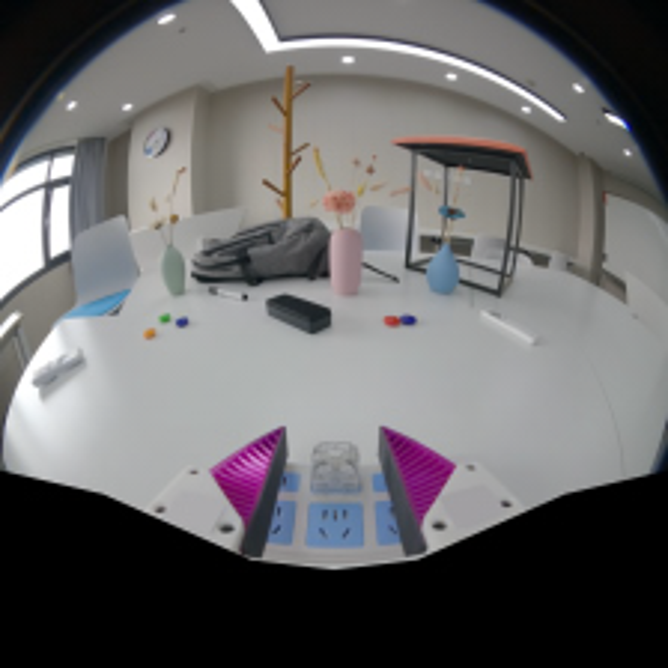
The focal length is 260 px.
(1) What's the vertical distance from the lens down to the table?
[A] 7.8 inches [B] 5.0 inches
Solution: [A] 7.8 inches
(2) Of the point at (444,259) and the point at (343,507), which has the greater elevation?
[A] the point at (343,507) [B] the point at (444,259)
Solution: [B] the point at (444,259)
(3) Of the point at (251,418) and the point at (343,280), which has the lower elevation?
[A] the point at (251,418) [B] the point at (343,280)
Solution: [A] the point at (251,418)
